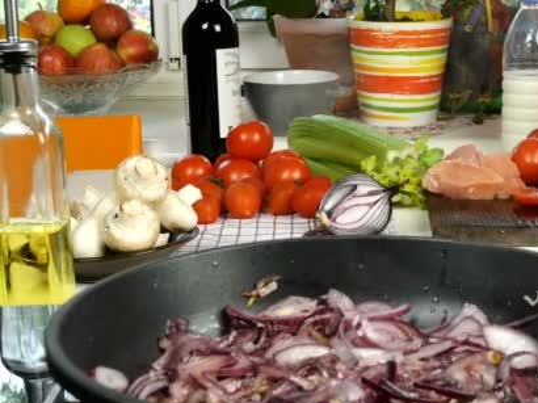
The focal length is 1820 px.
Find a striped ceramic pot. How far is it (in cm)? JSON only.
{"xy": [399, 70], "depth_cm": 282.5}
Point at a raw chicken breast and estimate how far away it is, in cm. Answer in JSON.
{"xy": [474, 175], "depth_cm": 227.9}
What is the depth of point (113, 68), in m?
2.670
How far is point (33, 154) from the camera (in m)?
1.643
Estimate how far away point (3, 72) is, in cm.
156.9
